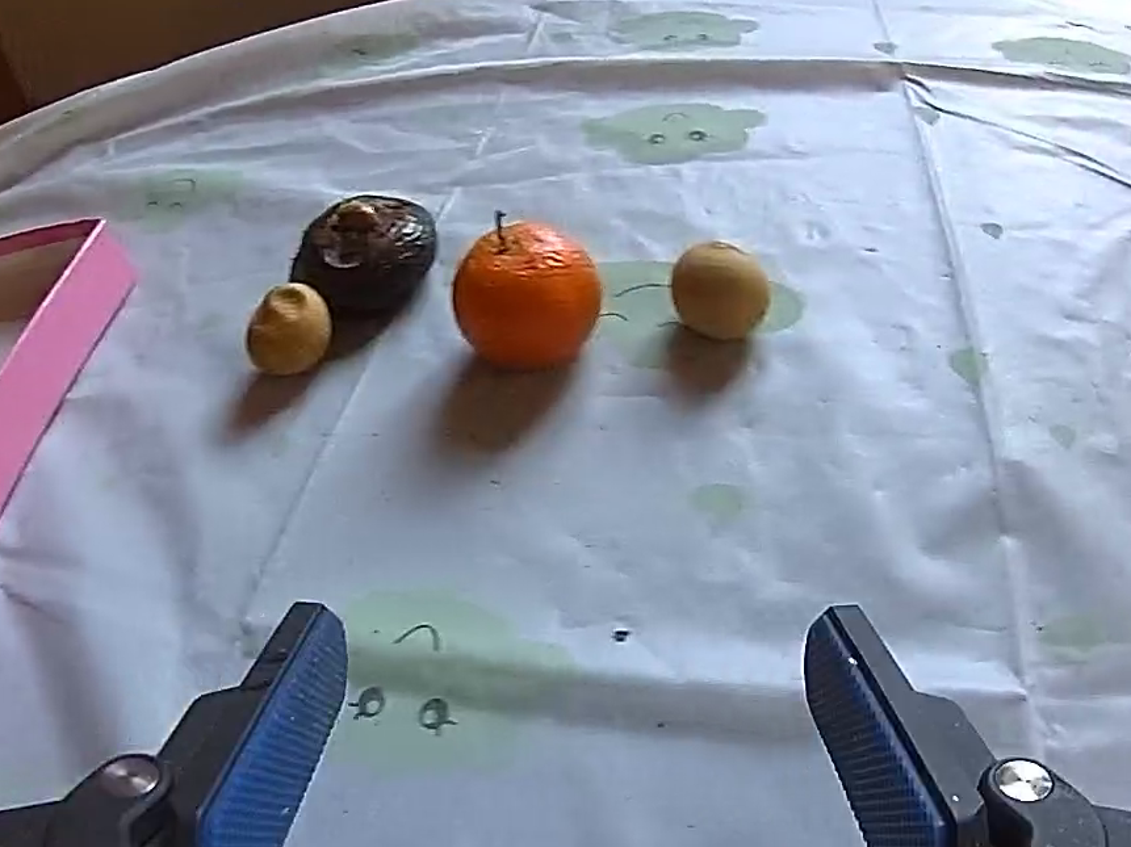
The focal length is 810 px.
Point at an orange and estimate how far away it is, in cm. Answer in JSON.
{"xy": [524, 292], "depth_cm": 19.6}
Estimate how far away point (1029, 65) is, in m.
0.289
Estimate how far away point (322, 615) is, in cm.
11.3
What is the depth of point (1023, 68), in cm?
28.7
